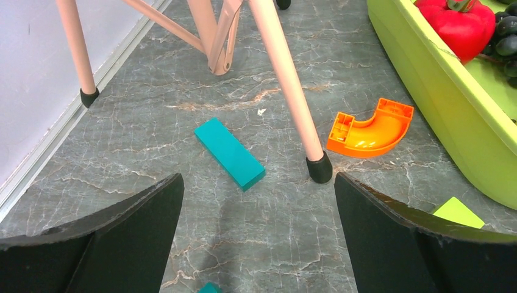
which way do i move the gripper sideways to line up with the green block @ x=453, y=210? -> right
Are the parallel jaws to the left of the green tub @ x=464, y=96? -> Yes
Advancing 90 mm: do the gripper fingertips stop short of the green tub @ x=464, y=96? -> No
